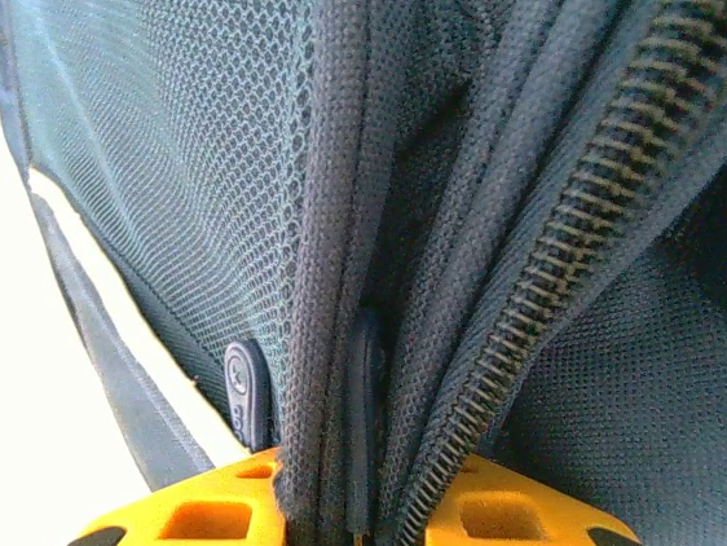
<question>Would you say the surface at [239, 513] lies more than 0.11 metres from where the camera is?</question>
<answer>No</answer>
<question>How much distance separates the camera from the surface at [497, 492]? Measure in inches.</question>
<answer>It's roughly 2.8 inches from the lens.</answer>
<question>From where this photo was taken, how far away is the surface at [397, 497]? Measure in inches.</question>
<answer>Close to 2.7 inches.</answer>
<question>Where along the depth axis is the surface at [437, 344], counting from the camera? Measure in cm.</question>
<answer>It's roughly 6.2 centimetres from the lens.</answer>
